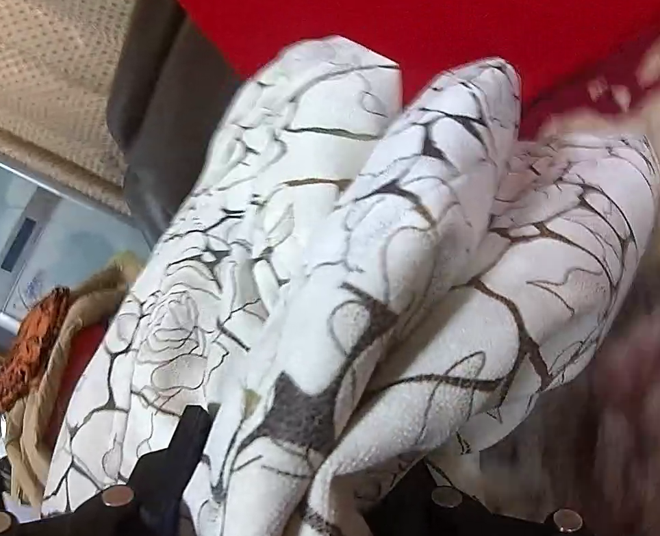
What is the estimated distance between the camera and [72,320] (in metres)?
0.756

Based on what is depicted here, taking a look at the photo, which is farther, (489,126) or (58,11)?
(58,11)

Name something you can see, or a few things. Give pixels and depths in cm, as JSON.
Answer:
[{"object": "garment", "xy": [404, 246], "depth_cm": 7.5}]

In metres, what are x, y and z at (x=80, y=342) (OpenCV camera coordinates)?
(-0.524, 0.153, 0.761)

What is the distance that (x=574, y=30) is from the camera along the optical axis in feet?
0.795

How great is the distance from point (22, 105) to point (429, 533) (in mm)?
1427

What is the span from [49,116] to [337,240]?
1328 mm

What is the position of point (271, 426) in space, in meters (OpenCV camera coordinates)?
(-0.009, 0.026, 0.066)

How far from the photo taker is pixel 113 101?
76.1cm

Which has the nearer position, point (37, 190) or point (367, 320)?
point (367, 320)

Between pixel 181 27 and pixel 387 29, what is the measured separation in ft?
1.323

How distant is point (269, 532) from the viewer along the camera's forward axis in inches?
2.27

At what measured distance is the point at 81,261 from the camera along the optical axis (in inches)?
48.25

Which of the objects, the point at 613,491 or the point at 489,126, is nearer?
the point at 489,126

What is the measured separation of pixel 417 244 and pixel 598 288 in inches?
1.98

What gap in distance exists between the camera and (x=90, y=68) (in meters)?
0.853

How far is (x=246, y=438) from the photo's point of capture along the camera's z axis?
0.066 metres

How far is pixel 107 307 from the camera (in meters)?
0.843
